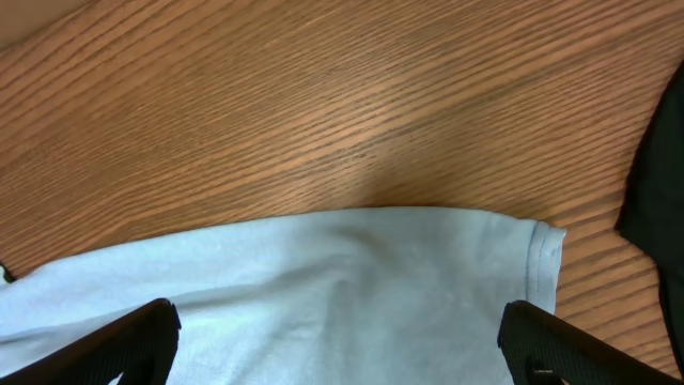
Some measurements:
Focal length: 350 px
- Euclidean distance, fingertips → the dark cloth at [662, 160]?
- About 21.3 cm
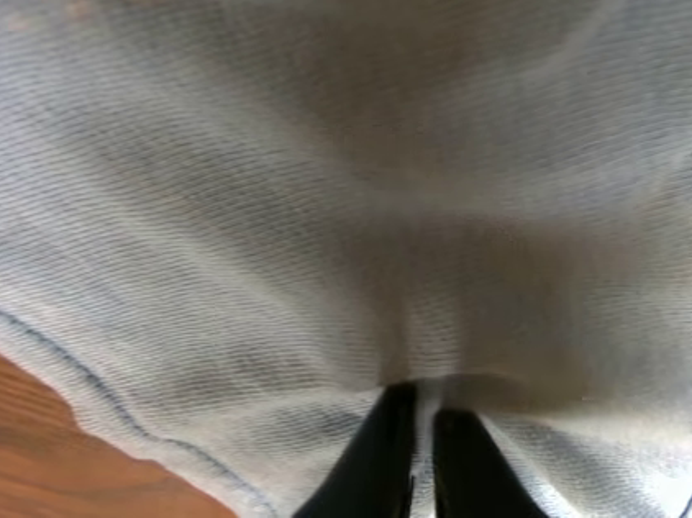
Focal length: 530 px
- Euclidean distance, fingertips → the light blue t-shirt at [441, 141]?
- About 5.1 cm
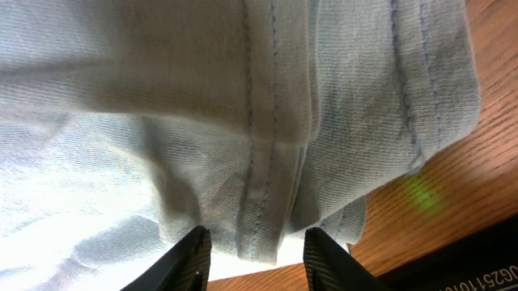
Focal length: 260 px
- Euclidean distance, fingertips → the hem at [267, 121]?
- About 4.6 cm
